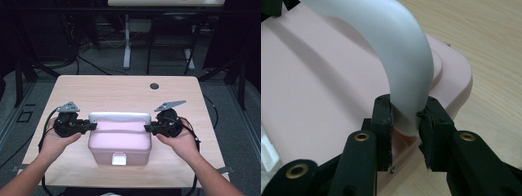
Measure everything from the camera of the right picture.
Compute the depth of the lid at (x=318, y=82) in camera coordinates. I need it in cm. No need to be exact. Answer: 15
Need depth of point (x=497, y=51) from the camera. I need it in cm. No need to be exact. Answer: 31
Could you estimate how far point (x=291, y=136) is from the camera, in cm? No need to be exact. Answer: 11
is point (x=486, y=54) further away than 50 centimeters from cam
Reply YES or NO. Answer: NO
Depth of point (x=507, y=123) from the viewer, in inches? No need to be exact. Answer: 10
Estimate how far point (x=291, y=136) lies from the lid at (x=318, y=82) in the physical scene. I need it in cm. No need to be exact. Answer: 5
